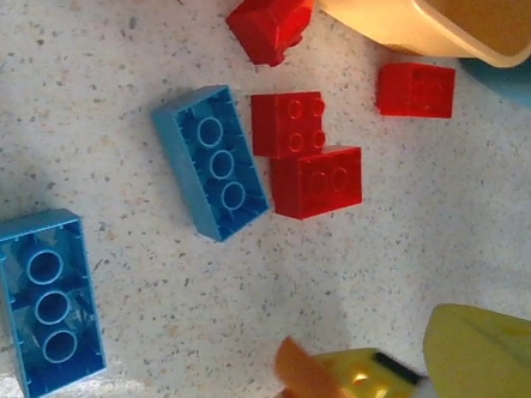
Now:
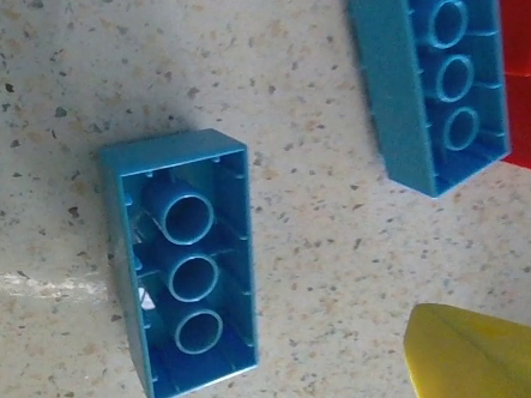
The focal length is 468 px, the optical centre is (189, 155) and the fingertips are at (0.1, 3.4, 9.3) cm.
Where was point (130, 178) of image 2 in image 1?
[4, 242]
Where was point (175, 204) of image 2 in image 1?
[35, 257]
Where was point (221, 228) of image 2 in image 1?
[72, 274]
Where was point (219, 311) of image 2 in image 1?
[74, 331]
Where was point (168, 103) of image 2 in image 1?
[34, 193]
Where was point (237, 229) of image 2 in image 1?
[81, 272]
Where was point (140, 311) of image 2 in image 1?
[15, 332]
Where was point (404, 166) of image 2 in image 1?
[202, 223]
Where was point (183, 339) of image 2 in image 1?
[49, 352]
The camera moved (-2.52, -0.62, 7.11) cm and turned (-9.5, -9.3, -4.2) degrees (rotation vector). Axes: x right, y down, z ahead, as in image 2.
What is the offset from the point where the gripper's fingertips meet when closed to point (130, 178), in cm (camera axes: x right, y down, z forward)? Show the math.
Same point in image 1: (4, 242)
Lens distortion: small
Corrected for the turn = (4, 242) rotated by (9.5, 9.3, 4.2) degrees = (87, 151)
Parallax in x = 87 − 130 = -43 px
Pixels from centre = 87 − 189 = -102 px
Depth = (focal length × move right − pixels from centre × move ahead) / parallax = (468 × (-2.52) − (-102) × 7.11) / (-43) = (-1179.36 − (-725.22)) / (-43) = -454.14 / (-43) = 10.6 cm
Right of the camera = (x − centre x) × depth / focal length = (130 − 189) × 10.6 / 468 = -1.3 cm
Down from the camera = (y − centre y) × depth / focal length = (178 − 155) × 10.6 / 468 = 0.5 cm
Offset = (right, down, depth) − fingertips = (-1.3, 0.5, 10.6) − (0.1, 3.4, 9.3) = (-1.4, -2.9, 1.3) cm
Is that point where the fingertips would close? no
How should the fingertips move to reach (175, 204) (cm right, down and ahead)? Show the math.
Same point in image 1: (35, 257)
Lens distortion: small
Corrected for the turn = (35, 257) rotated by (9.5, 9.3, 4.2) degrees = (114, 167)
Parallax in x = 114 − 175 = -61 px
Pixels from centre = 114 − 189 = -75 px
Depth = (focal length × move right − pixels from centre × move ahead) / parallax = (468 × (-2.52) − (-75) × 7.11) / (-61) = (-1179.36 − (-533.25)) / (-61) = -646.11 / (-61) = 10.6 cm
Right of the camera = (x − centre x) × depth / focal length = (175 − 189) × 10.6 / 468 = -0.3 cm
Down from the camera = (y − centre y) × depth / focal length = (204 − 155) × 10.6 / 468 = 1.1 cm
Offset = (right, down, depth) − fingertips = (-0.3, 1.1, 10.6) − (0.1, 3.4, 9.3) = (-0.4, -2.3, 1.3) cm
Is that point where the fingertips would close? no
